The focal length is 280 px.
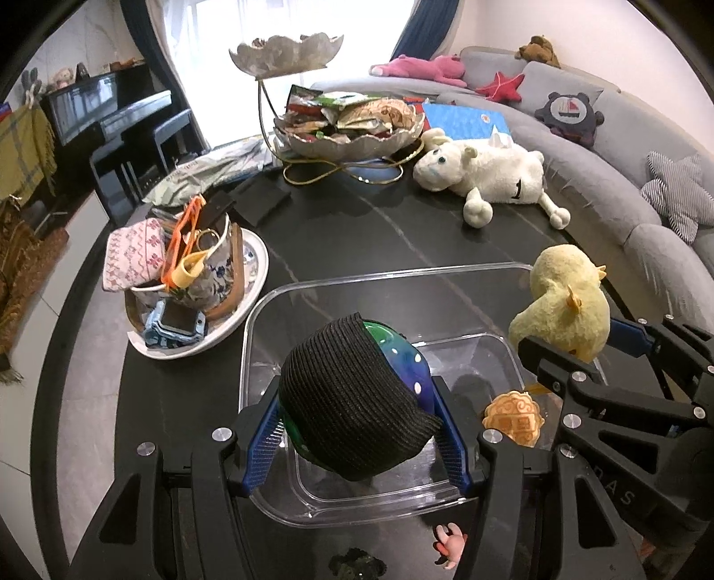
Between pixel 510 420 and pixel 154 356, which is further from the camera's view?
pixel 154 356

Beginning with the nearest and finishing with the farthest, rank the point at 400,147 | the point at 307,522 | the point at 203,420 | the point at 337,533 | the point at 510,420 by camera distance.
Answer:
the point at 307,522
the point at 337,533
the point at 510,420
the point at 203,420
the point at 400,147

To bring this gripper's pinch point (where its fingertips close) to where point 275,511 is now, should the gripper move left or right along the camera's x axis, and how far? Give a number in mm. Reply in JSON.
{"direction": "left", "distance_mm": 39}

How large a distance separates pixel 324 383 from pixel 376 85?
1.954 m

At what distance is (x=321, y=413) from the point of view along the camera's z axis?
82 millimetres

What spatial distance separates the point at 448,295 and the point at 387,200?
0.264m

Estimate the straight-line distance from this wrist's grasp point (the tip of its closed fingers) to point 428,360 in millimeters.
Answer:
138

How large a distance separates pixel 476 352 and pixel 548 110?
1.599m

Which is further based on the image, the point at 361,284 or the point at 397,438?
the point at 361,284

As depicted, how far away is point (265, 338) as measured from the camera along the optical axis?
181 mm

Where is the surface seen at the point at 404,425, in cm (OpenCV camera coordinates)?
(1.4, 3.5, 7.8)

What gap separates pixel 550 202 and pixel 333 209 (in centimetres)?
40.1

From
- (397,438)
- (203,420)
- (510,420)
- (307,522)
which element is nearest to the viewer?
(397,438)

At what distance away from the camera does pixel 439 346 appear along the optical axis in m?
0.258

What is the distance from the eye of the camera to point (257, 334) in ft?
0.557

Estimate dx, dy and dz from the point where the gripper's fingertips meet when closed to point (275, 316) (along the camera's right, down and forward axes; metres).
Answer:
(-0.058, -0.030, 0.059)

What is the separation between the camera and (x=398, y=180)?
463 millimetres

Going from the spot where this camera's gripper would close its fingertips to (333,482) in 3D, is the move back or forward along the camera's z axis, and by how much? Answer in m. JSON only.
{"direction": "forward", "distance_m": 0.056}

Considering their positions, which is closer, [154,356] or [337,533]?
[337,533]

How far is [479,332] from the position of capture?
265mm

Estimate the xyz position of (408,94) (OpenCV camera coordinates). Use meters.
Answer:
(0.321, -1.371, 1.335)

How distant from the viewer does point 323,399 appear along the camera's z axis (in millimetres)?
82

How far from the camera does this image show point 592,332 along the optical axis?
0.098m

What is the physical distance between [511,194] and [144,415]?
620mm

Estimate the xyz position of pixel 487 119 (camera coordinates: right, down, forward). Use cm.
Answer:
(30.3, -44.8, 47.8)

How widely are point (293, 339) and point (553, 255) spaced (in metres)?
0.201

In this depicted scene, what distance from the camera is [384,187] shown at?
445mm
